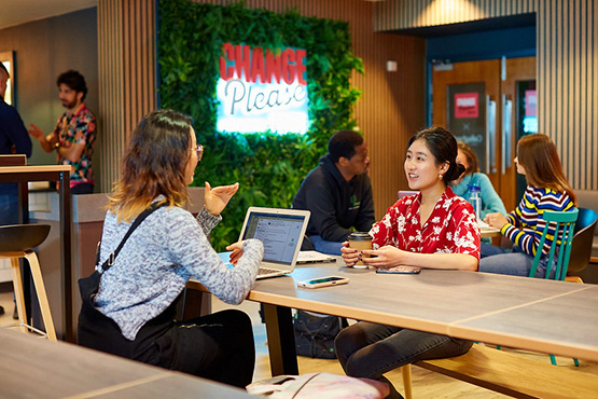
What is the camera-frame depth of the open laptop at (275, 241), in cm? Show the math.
Edge pixels: (274, 208), (274, 277)
Physical size parallel to the image plane ≈ 27.2 cm
Apparent size = 277 - 208 = 69 px
Focal length ≈ 720 px
Depth = focal length · physical size / apparent size = 720 · 27.2 / 69 = 283.8 cm
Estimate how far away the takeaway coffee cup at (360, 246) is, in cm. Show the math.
Edge pixels: (359, 232), (361, 267)
Physical size parallel to the image plane ≈ 13.9 cm
Apparent size = √((361 - 359)² + (267 - 232)²) = 35 px
Depth = focal length · physical size / apparent size = 720 · 13.9 / 35 = 285.9 cm
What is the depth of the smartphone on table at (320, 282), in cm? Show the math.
Edge pixels: (297, 286), (348, 279)
Physical size parallel to the image plane ≈ 17.6 cm
Apparent size = √((348 - 297)² + (286 - 279)²) = 51 px
Depth = focal length · physical size / apparent size = 720 · 17.6 / 51 = 248.5 cm
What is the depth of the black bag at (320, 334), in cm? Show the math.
Edge pixels: (293, 325), (348, 325)
Physical size parallel to the image plane ≈ 33.3 cm
Apparent size = 348 - 293 = 55 px
Depth = focal length · physical size / apparent size = 720 · 33.3 / 55 = 435.9 cm
